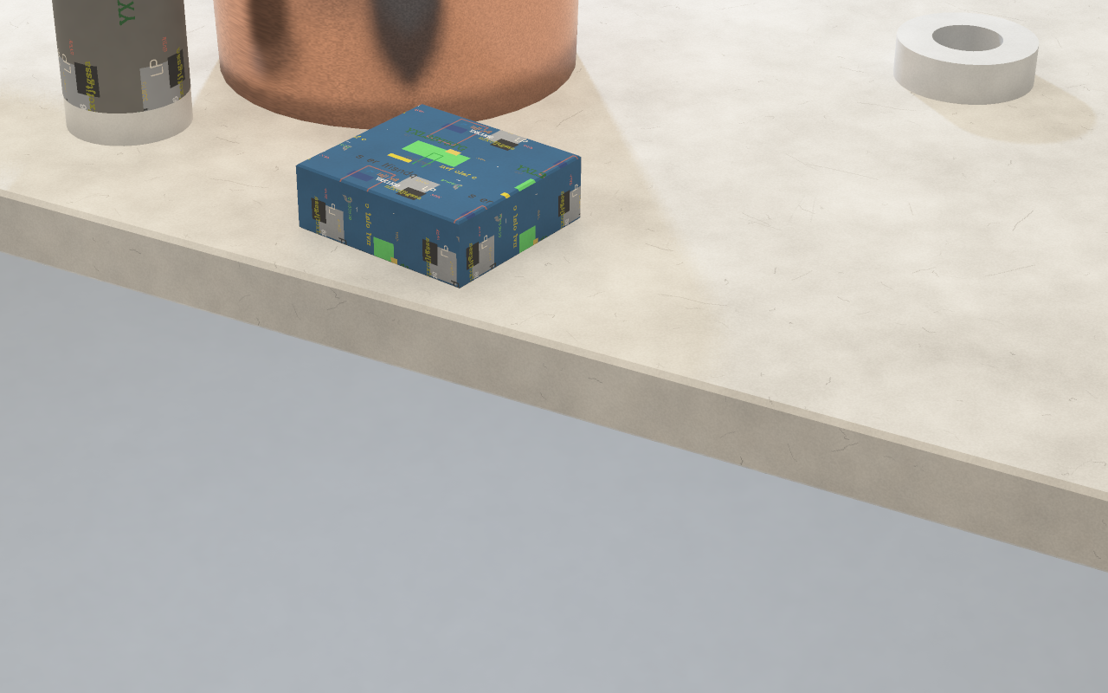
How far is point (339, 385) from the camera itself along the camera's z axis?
7.577 ft

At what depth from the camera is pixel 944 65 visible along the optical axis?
94.5 cm

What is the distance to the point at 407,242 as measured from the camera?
804 millimetres

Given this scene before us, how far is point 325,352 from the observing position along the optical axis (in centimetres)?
237.2

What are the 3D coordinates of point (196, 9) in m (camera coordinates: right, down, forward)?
(-0.174, -0.165, 1.043)

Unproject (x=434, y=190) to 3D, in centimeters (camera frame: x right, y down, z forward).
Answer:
(-4.5, -5.9, 80.6)

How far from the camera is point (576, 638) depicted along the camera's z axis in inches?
75.98

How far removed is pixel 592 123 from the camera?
36.59 inches

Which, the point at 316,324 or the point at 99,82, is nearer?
the point at 316,324

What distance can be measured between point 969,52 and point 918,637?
106.8cm

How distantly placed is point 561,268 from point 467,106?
14.0cm

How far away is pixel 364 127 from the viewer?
0.921m

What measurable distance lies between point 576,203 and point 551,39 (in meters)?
0.127

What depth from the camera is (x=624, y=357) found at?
0.755 meters

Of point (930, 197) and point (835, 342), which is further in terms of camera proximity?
point (930, 197)

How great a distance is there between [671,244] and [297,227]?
0.482 ft

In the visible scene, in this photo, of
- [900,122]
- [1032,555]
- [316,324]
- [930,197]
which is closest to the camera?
[316,324]
